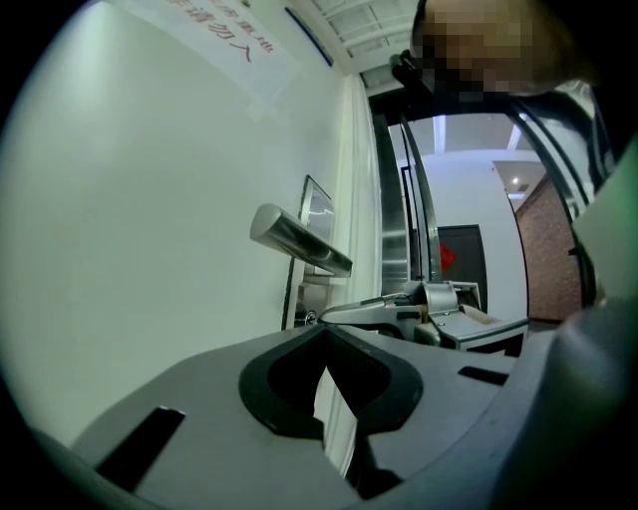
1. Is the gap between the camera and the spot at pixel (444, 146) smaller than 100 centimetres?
no
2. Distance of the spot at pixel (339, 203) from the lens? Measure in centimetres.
~26.9 centimetres
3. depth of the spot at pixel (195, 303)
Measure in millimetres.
~87 millimetres
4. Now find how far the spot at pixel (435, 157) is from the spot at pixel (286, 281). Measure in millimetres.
~5370 millimetres
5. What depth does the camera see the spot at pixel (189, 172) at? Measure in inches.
~3.2 inches
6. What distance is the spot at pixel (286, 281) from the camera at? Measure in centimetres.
~16.8 centimetres
